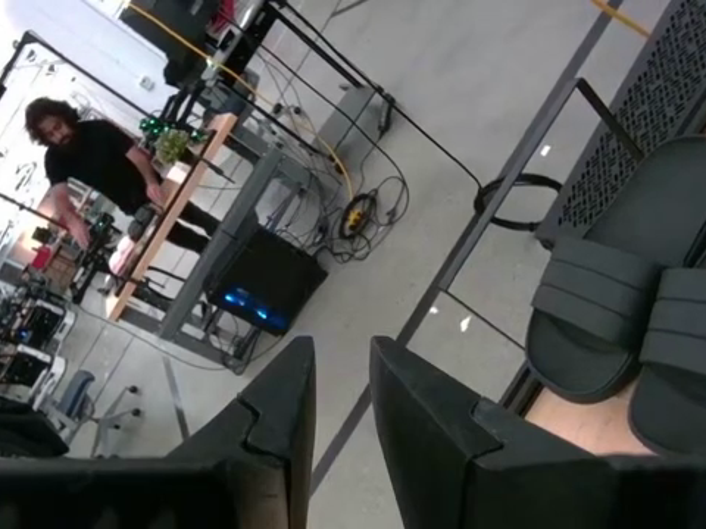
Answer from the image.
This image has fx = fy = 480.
Input: How far should the hand move laterally to line up with the black slide located at 650,234 in millimeters? Count right as positive.
Output: 271
Input: If the gripper were to line up with the wide black strap located at 594,293, would it shift left or right?
Output: right
